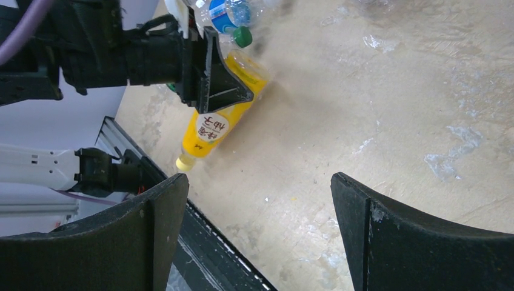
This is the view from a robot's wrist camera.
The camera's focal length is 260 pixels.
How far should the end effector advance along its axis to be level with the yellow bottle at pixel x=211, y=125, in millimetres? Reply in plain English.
The fingertips would draw even with the yellow bottle at pixel x=211, y=125 after a forward move of 190 mm.

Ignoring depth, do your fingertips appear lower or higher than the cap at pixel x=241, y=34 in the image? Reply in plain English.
In the image, the fingertips appear lower than the cap at pixel x=241, y=34.

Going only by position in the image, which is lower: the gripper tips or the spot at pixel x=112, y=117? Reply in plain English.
The gripper tips are lower in the image.

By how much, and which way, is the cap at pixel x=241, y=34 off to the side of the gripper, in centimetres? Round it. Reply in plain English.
I need to move sideways to line up with the cap at pixel x=241, y=34, and the move is 3 cm left.

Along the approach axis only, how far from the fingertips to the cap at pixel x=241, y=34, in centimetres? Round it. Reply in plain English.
In the pointing direction, the distance still to close between the jaws and the cap at pixel x=241, y=34 is 32 cm.

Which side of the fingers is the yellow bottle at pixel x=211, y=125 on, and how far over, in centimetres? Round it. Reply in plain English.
Compared with the fingertips, the yellow bottle at pixel x=211, y=125 sits off to the side by 7 cm left.

